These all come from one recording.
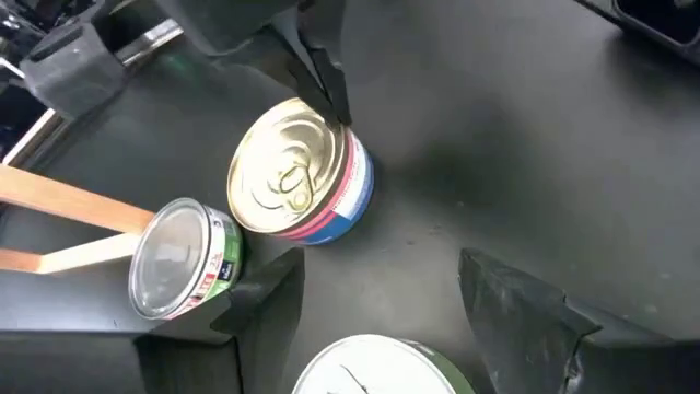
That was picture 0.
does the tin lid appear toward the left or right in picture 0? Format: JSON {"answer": "left"}
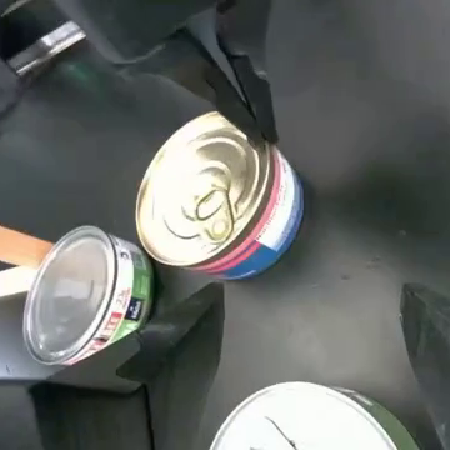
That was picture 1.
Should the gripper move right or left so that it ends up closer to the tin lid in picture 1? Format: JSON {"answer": "left"}
